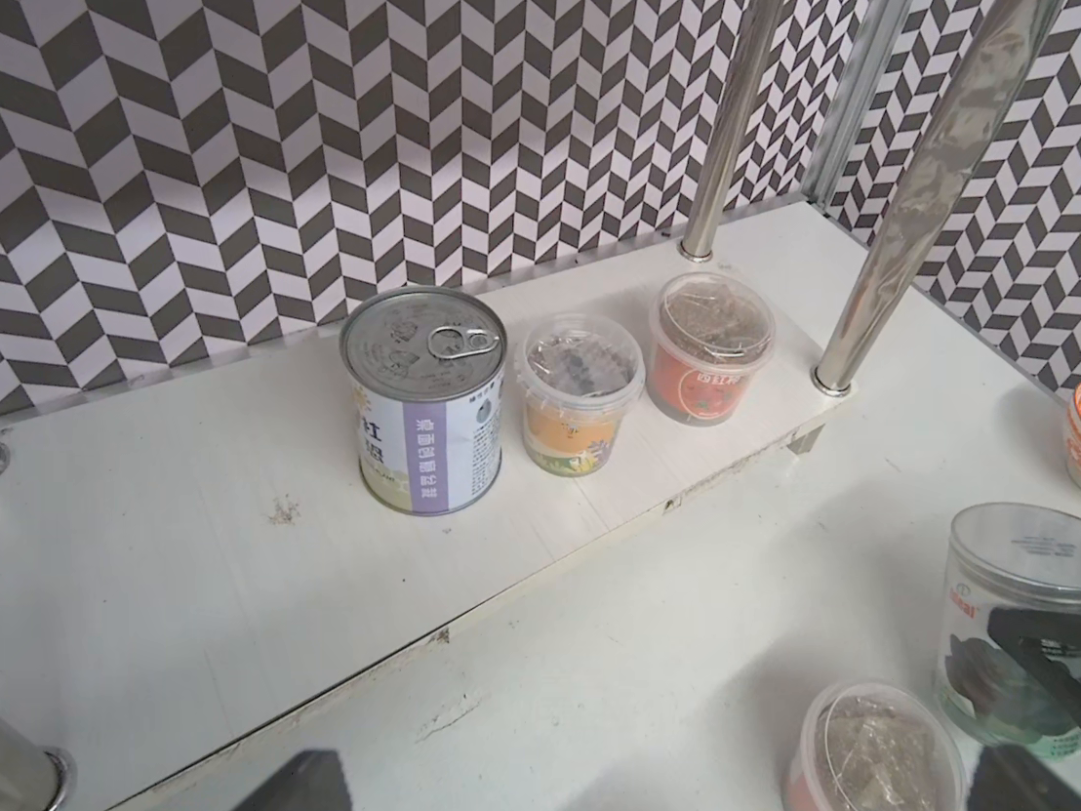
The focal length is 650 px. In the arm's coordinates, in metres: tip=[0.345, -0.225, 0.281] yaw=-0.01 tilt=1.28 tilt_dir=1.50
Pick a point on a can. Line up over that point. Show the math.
Can: at (425, 343)
Going straight down, the gripper lands: below the image
Offset right in the image ≈ -0.075 m
Offset up in the image ≈ 0.201 m
Image right, in the arm's axes = (cos(yaw), sin(yaw)) = (cos(-0.01), sin(-0.01)) = (1.000, -0.010)
Image up, in the arm's axes = (-sin(yaw), cos(yaw)) = (0.010, 1.000)
Move = offset right × image right + offset up × image up = -0.075 × (1.000, -0.010) + 0.201 × (0.010, 1.000) = (-0.073, 0.202) m
New position = tip + move = (0.345, -0.225) + (-0.073, 0.202) = (0.272, -0.023) m
Length of the move = √((-0.073)² + 0.202²) = 0.215 m
Lined up before moving (within 0.02 m)? 0.215 ≥ 0.02, so no
